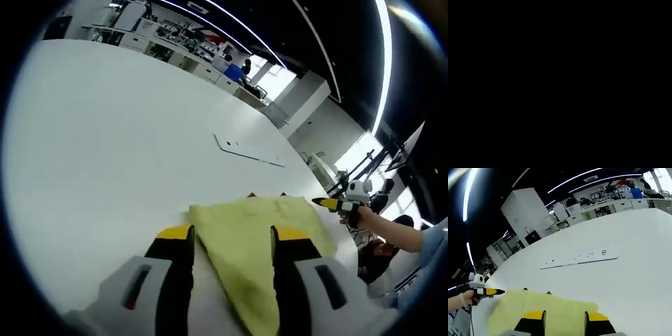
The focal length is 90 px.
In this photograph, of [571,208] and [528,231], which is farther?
[528,231]

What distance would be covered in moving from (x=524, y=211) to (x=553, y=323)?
291.7 centimetres

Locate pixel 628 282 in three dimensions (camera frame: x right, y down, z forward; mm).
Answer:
(131, 53, 133)

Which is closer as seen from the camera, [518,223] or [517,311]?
[517,311]

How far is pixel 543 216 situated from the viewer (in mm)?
2946

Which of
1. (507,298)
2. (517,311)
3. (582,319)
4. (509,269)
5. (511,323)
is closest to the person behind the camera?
(582,319)

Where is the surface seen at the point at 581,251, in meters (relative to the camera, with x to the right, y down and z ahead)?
(0.077, -0.004, 0.332)

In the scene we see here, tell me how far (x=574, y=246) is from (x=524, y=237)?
9.496 ft

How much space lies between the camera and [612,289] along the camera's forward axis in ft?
0.47

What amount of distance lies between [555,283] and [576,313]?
0.12 meters

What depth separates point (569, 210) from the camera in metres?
2.06

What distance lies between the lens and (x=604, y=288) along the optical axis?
0.512ft

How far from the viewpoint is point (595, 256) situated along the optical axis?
0.26 metres

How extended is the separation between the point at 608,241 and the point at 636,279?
190 mm

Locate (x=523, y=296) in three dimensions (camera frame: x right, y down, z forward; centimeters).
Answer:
(-11.9, 13.7, 25.8)

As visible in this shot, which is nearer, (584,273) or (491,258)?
(584,273)

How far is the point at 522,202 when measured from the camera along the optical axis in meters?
2.44

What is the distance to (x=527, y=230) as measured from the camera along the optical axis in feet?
8.56

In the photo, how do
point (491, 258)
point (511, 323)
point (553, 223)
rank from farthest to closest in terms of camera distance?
point (491, 258)
point (553, 223)
point (511, 323)

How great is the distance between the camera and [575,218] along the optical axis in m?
2.03

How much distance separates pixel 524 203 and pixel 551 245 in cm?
264.5

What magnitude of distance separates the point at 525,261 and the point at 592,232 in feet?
1.53

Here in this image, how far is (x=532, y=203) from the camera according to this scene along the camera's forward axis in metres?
2.71
